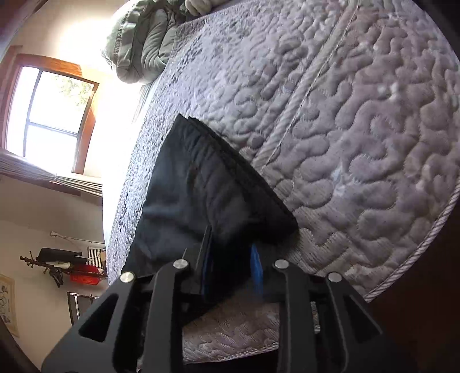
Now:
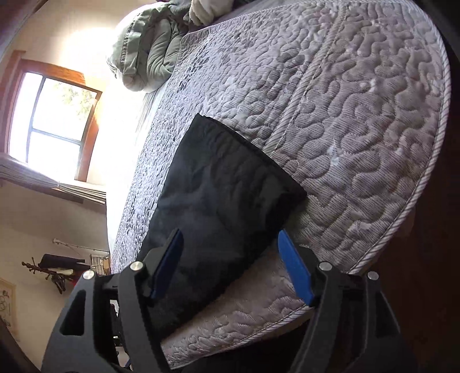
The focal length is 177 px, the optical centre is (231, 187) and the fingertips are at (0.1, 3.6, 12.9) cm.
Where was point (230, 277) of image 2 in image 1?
[212, 301]
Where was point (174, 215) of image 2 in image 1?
[154, 226]
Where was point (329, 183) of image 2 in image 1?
[329, 218]
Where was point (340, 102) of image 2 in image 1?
[352, 110]
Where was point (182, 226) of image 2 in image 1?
[163, 241]
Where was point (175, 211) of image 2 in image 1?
[156, 222]
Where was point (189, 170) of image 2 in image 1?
[169, 178]
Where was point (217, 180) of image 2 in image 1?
[194, 192]
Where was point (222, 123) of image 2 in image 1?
[207, 126]
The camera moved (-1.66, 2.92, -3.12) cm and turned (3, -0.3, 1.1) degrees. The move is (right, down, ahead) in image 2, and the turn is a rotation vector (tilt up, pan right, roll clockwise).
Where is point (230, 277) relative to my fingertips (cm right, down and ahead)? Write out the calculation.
Same point in image 1: (212, 301)
Lens distortion: too large to triangulate
Estimated depth ≈ 17.6 cm
Right of the camera ≈ -0.1 cm
Down from the camera ≈ 9.9 cm
Offset = (right, down, depth) − fingertips = (-0.1, 9.9, 17.6) − (0.1, 3.6, 12.9) = (-0.2, 6.3, 4.7) cm
Between the fingers? no
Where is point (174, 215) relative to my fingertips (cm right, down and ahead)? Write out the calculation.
Same point in image 1: (154, 226)
Lens distortion: too large to triangulate
Estimated depth ≈ 25.8 cm
Right of the camera ≈ -8.7 cm
Down from the camera ≈ 4.3 cm
Offset = (right, down, depth) − fingertips = (-8.7, 4.3, 25.8) − (0.1, 3.6, 12.9) = (-8.8, 0.7, 12.9) cm
Between the fingers? no
